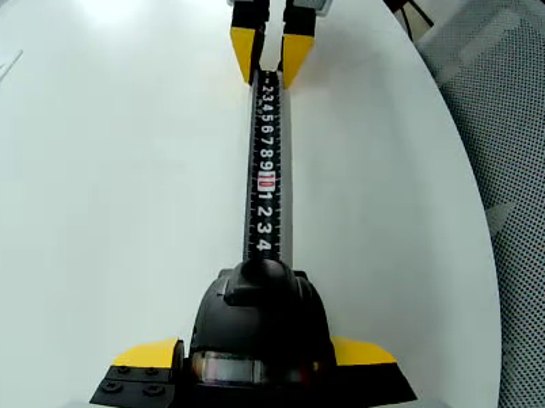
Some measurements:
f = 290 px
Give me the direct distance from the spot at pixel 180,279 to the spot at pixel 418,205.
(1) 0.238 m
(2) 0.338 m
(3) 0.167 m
3
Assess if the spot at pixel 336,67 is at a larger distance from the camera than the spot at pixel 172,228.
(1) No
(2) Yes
2
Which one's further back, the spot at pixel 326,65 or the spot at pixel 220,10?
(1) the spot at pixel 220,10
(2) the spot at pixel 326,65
1
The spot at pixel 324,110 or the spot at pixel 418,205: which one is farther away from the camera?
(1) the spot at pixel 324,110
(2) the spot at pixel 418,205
1
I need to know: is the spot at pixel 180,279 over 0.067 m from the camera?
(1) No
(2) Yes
2
